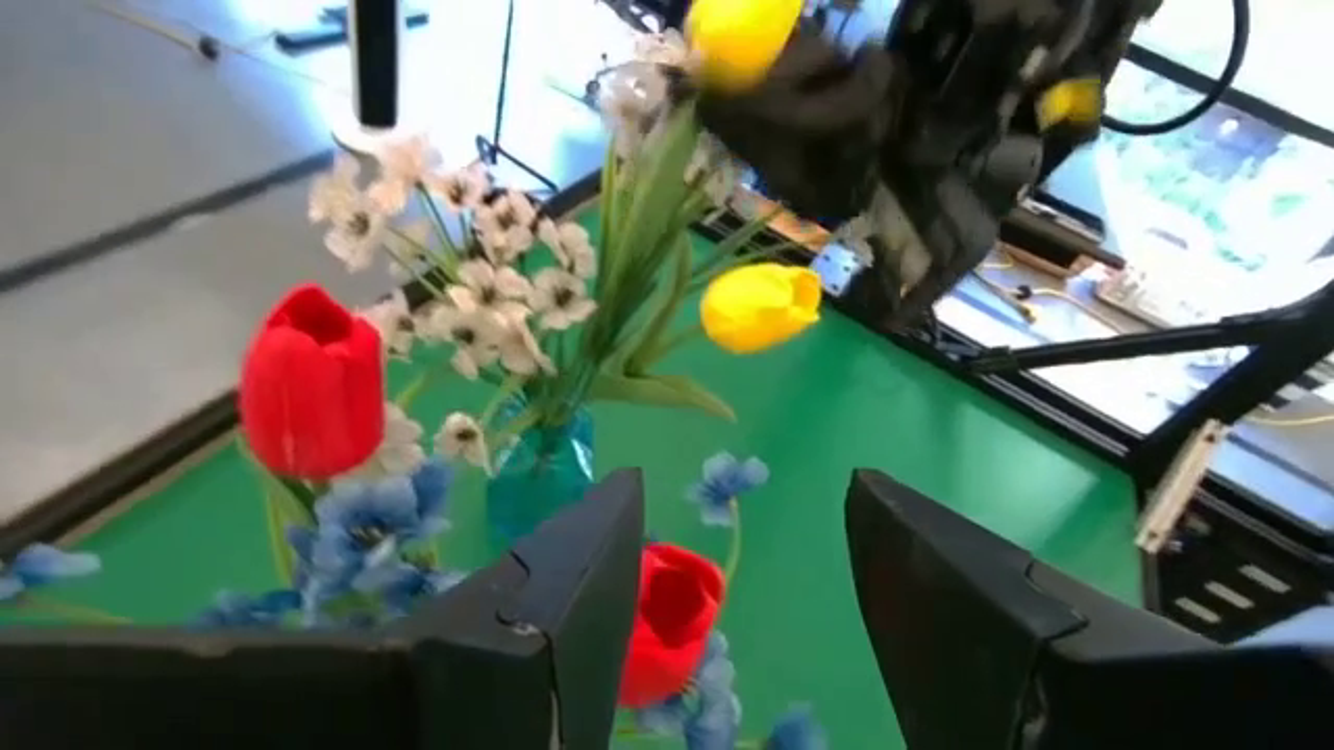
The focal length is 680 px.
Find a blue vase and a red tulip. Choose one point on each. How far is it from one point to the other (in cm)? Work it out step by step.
Blue vase: at (538, 482), depth ≈ 43.7 cm
Red tulip: at (313, 371), depth ≈ 15.7 cm
Offset across the image ≈ 6.8 cm
Depth offset = 43.7 - 15.7 = 28.0 cm
Distance = sqrt(offset across the image^2 + depth offset^2) = sqrt(6.8^2 + 28.0^2) = 28.8 cm
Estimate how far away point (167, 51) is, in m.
2.333
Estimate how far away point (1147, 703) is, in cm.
4.5
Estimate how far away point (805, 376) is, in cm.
74.0
